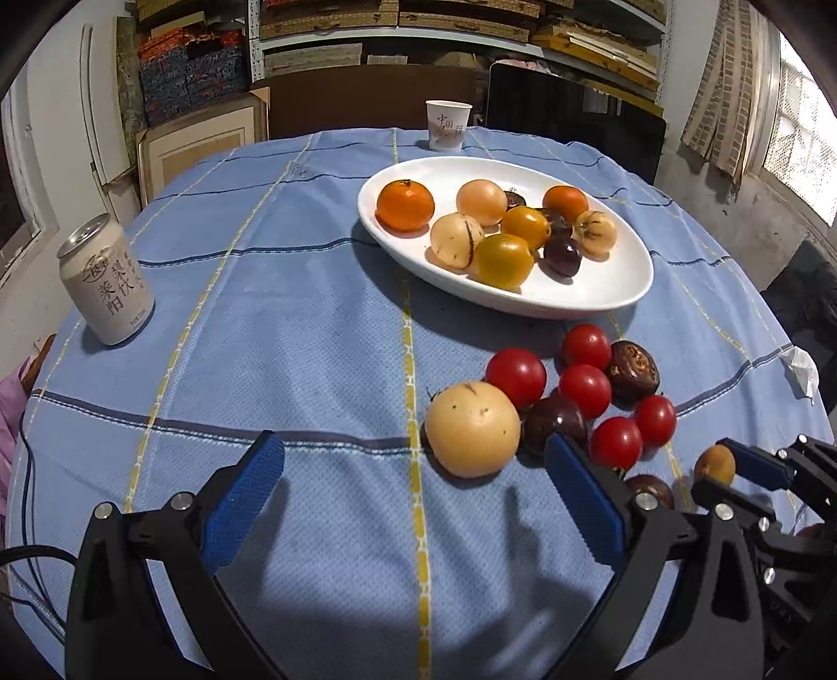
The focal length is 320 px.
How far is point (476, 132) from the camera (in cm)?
54.3
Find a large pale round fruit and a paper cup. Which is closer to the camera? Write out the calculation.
Large pale round fruit: at (472, 429), depth ≈ 12.5 cm
Paper cup: at (448, 126), depth ≈ 41.1 cm
Depths: 12.5 < 41.1
Answer: large pale round fruit
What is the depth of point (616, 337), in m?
0.202
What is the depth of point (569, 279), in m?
0.227
